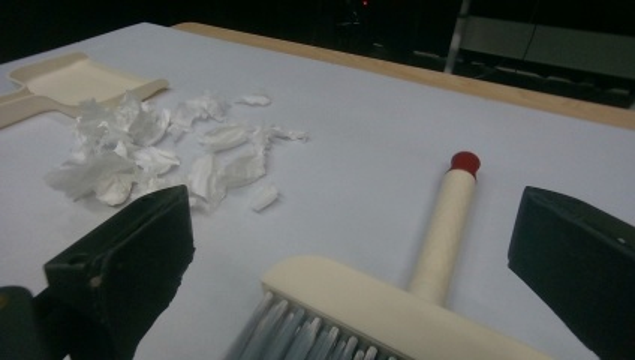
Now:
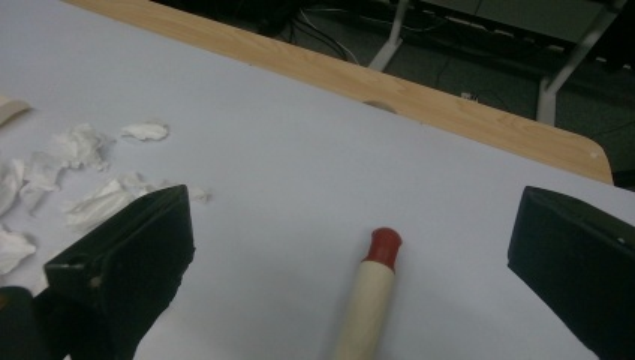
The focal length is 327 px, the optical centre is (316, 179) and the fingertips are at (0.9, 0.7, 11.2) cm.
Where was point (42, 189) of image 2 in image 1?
[182, 130]
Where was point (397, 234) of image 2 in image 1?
[476, 156]
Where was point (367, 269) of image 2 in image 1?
[452, 175]
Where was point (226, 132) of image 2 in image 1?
[317, 101]
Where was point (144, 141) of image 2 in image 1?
[252, 106]
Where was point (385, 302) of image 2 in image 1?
[469, 200]
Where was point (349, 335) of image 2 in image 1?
[435, 232]
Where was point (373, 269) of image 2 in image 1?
[457, 174]
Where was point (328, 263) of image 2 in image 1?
[413, 181]
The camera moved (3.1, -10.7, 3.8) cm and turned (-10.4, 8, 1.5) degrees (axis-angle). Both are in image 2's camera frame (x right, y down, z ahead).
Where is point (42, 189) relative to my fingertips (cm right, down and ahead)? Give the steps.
In image 1: (182, 130)
Lens distortion: small
Without the rotation = (182, 130) rotated by (10.4, -8, -1.5) degrees = (115, 65)
Shift in y = 65 − 189 = -124 px
Pixels from centre = 65 − 179 = -114 px
Depth = (focal length × move down − pixels from centre × move ahead) / shift = (327 × (-10.7) − (-114) × 3.8) / (-124) = (-3498.9 − (-433.2)) / (-124) = -3065.7 / (-124) = 24.7 cm
Right of the camera ≈ -21.0 cm
Down from the camera ≈ 0.8 cm
From the fingertips = (right, down, depth) − fingertips = (-21.0, 0.8, 24.7) − (0.9, 0.7, 11.2) = (-21.9, 0.1, 13.5) cm
Would the fingertips close on that exact spot? no
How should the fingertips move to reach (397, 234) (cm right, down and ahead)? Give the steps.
In image 1: (476, 156)
Lens distortion: small
Without the rotation = (476, 156) rotated by (10.4, -8, -1.5) degrees = (425, 94)
Shift in y = 94 − 234 = -140 px
Pixels from centre = 94 − 179 = -85 px
Depth = (focal length × move down − pixels from centre × move ahead) / shift = (327 × (-10.7) − (-85) × 3.8) / (-140) = (-3498.9 − (-323)) / (-140) = -3175.9 / (-140) = 22.7 cm
Right of the camera = (x − centre x) × depth / focal length = (397 − 316) × 22.7 / 327 = 5.6 cm
Down from the camera = (y − centre y) × depth / focal length = (234 − 179) × 22.7 / 327 = 3.8 cm
From the fingertips = (right, down, depth) − fingertips = (5.6, 3.8, 22.7) − (0.9, 0.7, 11.2) = (4.7, 3.1, 11.5) cm
Would the fingertips close on that exact spot? no
